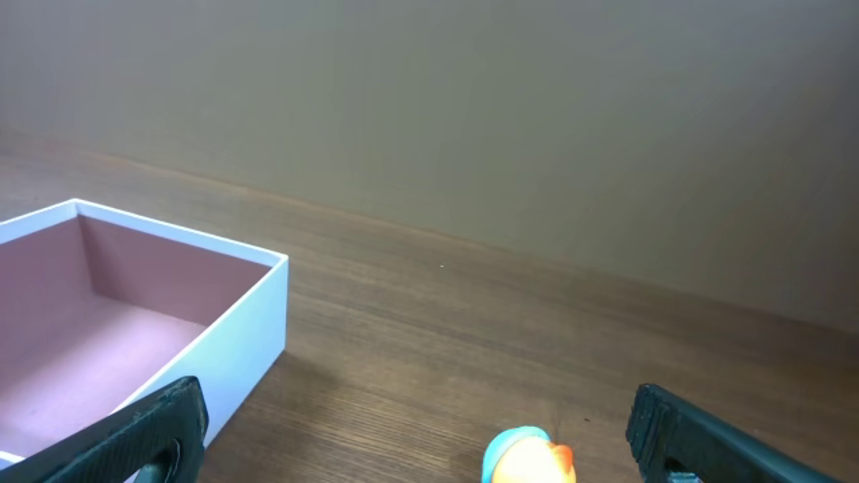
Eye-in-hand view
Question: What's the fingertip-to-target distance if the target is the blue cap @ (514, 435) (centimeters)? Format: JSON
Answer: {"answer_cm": 20.8}

